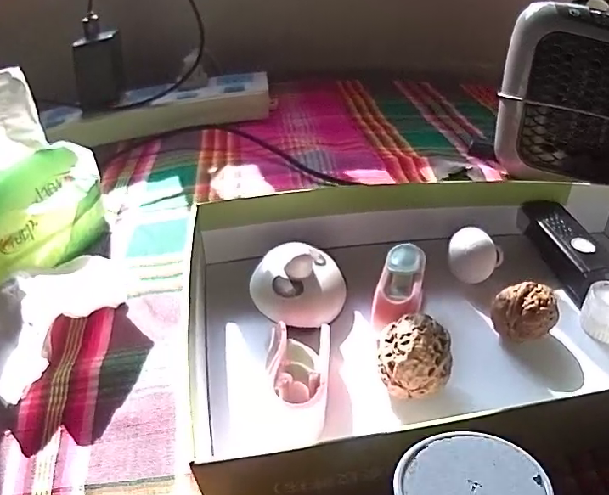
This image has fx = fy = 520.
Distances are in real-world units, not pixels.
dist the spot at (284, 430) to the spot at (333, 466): 1.8 inches.
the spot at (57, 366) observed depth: 8.5 inches.
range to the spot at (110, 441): 7.1 inches.
